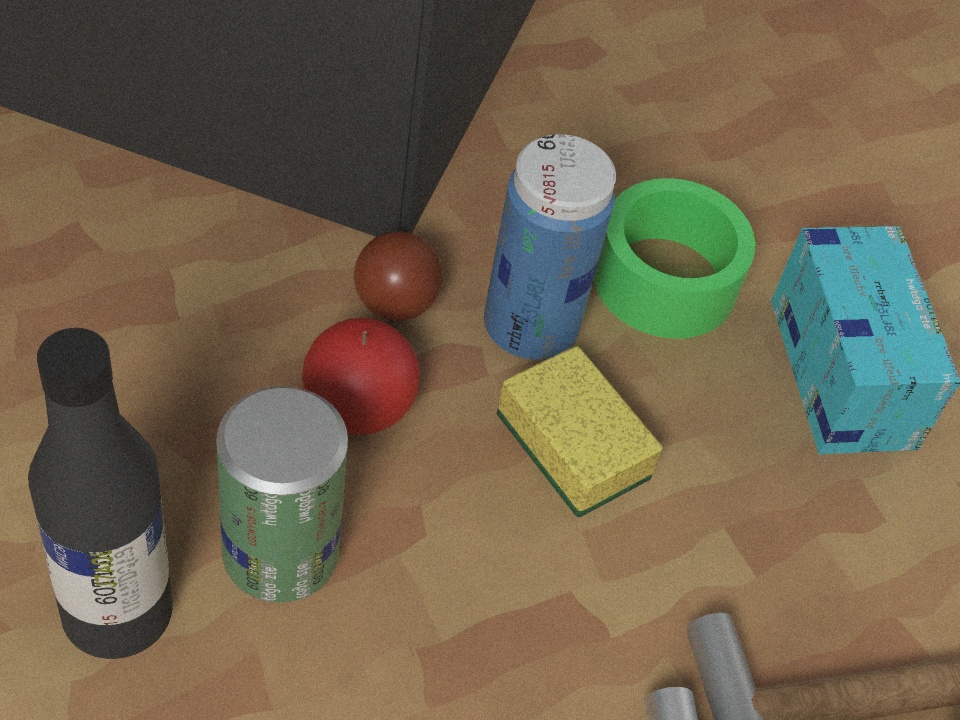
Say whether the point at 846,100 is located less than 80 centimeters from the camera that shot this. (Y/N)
N

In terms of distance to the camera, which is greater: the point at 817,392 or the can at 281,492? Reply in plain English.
The point at 817,392 is the more distant one.

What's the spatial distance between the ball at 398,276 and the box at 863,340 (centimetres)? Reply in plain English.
Somewhere around 28.5 centimeters.

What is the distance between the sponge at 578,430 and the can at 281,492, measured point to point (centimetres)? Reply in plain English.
roughly 21.5 centimeters

